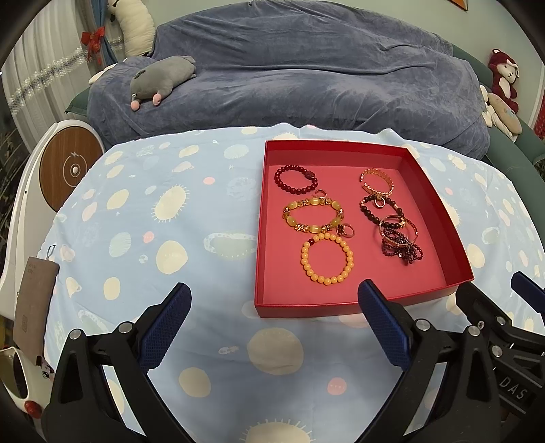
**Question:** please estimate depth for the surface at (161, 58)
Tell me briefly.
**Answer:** In this image, the depth of the surface at (161, 58) is roughly 956 millimetres.

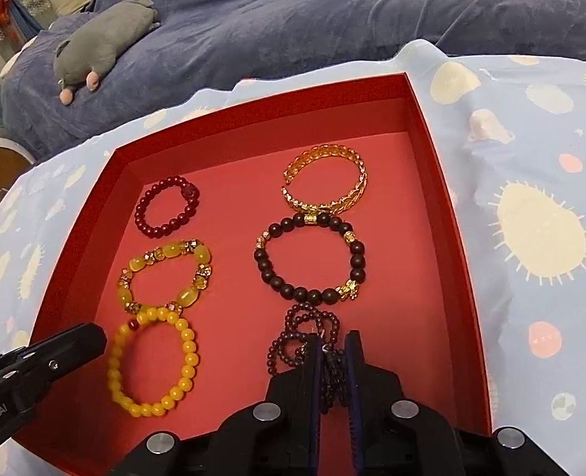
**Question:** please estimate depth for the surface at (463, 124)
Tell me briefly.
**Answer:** In this image, the depth of the surface at (463, 124) is roughly 210 millimetres.

